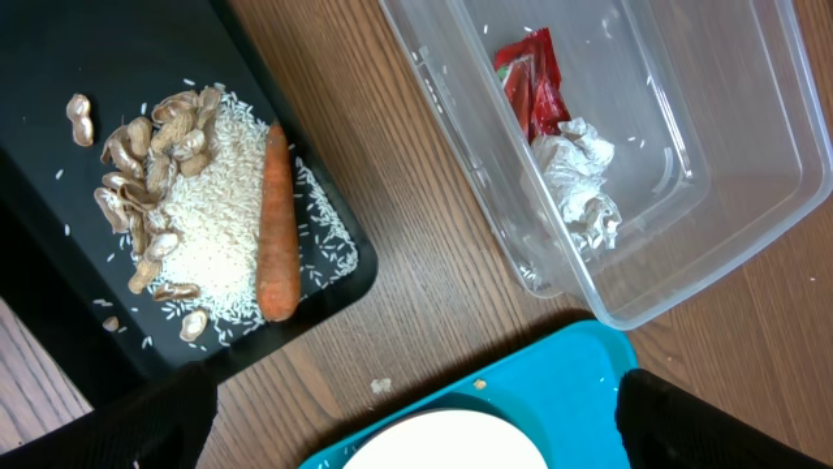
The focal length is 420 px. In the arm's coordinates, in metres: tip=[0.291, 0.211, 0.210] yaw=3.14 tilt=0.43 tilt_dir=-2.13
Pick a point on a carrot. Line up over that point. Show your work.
Carrot: at (279, 262)
Going straight down, the gripper lands at: (346, 255)
Error right in the image ≈ -0.044 m
Error up in the image ≈ 0.000 m
Image right, in the arm's axes = (cos(yaw), sin(yaw)) = (cos(3.14), sin(3.14)) = (-1.000, 0.002)
Image up, in the arm's axes = (-sin(yaw), cos(yaw)) = (-0.002, -1.000)
Move = error right * image right + error up * image up = -0.044 * (-1.000, 0.002) + 0.000 * (-0.002, -1.000) = (0.044, 0.000) m
Target = tip + move = (0.291, 0.211) + (0.044, 0.000) = (0.335, 0.211) m
Length of the move = sqrt(0.044^2 + 0.000^2) = 0.044 m
Already lined up (within 0.02 m)? 0.044 >= 0.02, so no
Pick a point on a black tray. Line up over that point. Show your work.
Black tray: at (113, 50)
Going straight down, the gripper lands at: (346, 255)
Error right in the image ≈ -0.140 m
Error up in the image ≈ 0.129 m
Image right, in the arm's axes = (cos(yaw), sin(yaw)) = (cos(3.14), sin(3.14)) = (-1.000, 0.002)
Image up, in the arm's axes = (-sin(yaw), cos(yaw)) = (-0.002, -1.000)
Move = error right * image right + error up * image up = -0.140 * (-1.000, 0.002) + 0.129 * (-0.002, -1.000) = (0.140, -0.129) m
Target = tip + move = (0.291, 0.211) + (0.140, -0.129) = (0.431, 0.082) m
Length of the move = sqrt(0.140^2 + (-0.129)^2) = 0.190 m
Already lined up (within 0.02 m)? 0.190 >= 0.02, so no
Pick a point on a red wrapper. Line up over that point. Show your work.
Red wrapper: at (527, 71)
Going straight down, the gripper lands at: (346, 255)
Error right in the image ≈ 0.122 m
Error up in the image ≈ 0.129 m
Image right, in the arm's axes = (cos(yaw), sin(yaw)) = (cos(3.14), sin(3.14)) = (-1.000, 0.002)
Image up, in the arm's axes = (-sin(yaw), cos(yaw)) = (-0.002, -1.000)
Move = error right * image right + error up * image up = 0.122 * (-1.000, 0.002) + 0.129 * (-0.002, -1.000) = (-0.122, -0.129) m
Target = tip + move = (0.291, 0.211) + (-0.122, -0.129) = (0.169, 0.082) m
Length of the move = sqrt((-0.122)^2 + (-0.129)^2) = 0.178 m
Already lined up (within 0.02 m)? 0.178 >= 0.02, so no
